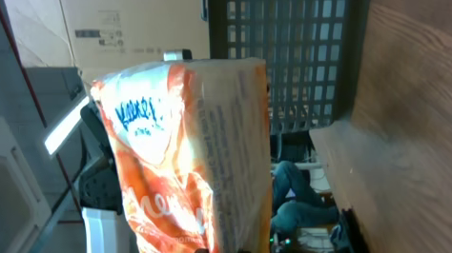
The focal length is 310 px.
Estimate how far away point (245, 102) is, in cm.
8.7
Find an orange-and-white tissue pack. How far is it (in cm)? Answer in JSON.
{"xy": [183, 107], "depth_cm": 7.9}
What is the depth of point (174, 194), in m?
0.10
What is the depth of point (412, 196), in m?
0.39
